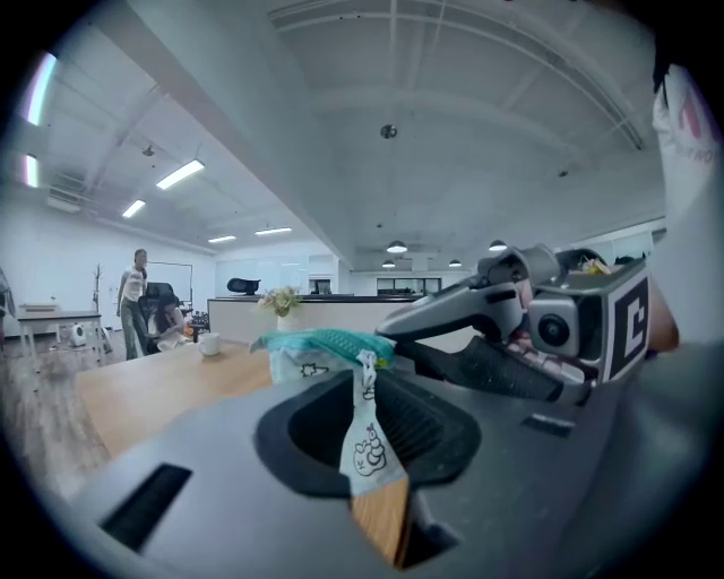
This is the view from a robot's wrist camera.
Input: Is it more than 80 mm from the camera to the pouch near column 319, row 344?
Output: yes
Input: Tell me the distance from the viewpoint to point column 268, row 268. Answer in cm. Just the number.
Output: 498.5
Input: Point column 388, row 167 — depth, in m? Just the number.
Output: 2.833
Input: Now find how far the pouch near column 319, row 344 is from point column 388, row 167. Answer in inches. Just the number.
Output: 142.2
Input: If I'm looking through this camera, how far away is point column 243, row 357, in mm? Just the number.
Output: 617
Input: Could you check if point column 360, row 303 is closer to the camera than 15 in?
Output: no
